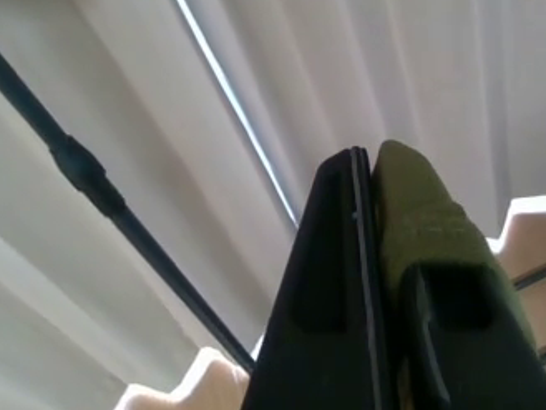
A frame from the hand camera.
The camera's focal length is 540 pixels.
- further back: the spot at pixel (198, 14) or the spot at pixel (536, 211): the spot at pixel (536, 211)
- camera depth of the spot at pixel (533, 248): 1.20 meters
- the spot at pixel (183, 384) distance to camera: 1.32 meters
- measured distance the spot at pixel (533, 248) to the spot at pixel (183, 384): 0.88 meters
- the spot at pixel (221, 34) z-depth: 0.71 meters
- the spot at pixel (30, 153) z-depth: 0.80 meters
